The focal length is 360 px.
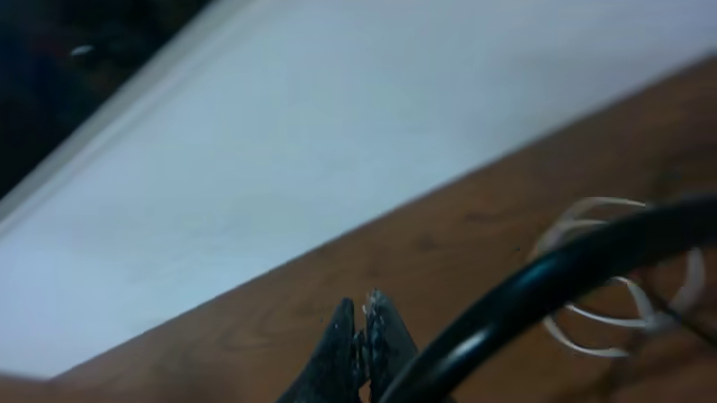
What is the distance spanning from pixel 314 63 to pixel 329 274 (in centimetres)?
35.3

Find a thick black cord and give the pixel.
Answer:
[538,302]

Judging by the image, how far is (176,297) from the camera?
2.478ft

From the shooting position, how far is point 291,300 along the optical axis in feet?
2.103

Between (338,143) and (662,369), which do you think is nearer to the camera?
(662,369)

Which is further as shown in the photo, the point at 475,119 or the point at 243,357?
the point at 243,357

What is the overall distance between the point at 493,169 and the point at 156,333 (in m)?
0.803

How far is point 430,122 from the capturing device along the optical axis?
1.585 ft

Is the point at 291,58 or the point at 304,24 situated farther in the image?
the point at 291,58

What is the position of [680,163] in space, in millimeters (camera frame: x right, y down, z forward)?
(372, -41, 412)

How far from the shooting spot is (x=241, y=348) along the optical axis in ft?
2.134

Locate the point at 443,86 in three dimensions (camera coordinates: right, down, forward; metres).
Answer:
(0.108, -0.139, 0.445)

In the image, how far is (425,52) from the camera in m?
0.411

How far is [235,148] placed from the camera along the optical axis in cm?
49.0

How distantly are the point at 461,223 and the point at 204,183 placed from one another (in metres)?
0.379

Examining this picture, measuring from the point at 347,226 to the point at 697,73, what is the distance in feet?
1.696

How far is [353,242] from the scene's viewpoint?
24.83 inches

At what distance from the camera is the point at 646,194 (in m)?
0.415
